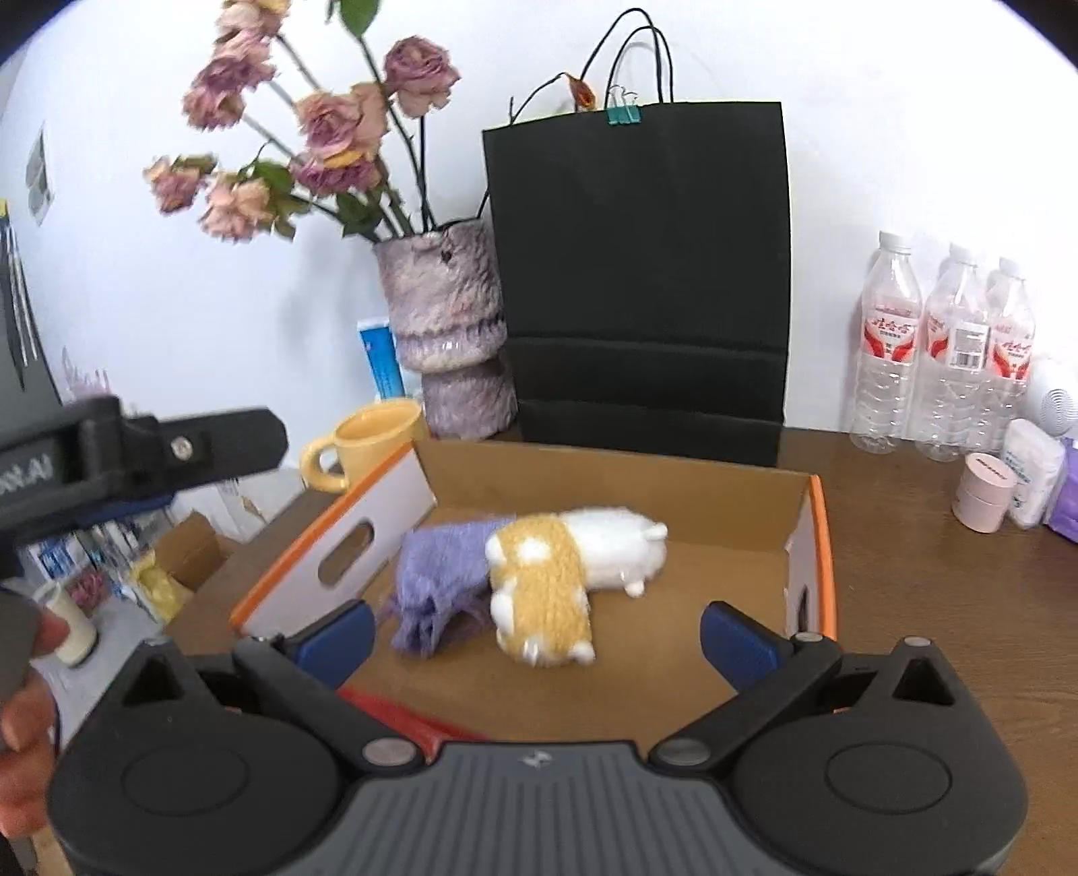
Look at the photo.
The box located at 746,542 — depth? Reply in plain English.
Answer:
The camera is 35.5 centimeters from the box located at 746,542.
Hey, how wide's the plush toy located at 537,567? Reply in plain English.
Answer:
roughly 5.6 centimeters
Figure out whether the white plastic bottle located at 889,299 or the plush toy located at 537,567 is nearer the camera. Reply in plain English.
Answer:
The plush toy is closest.
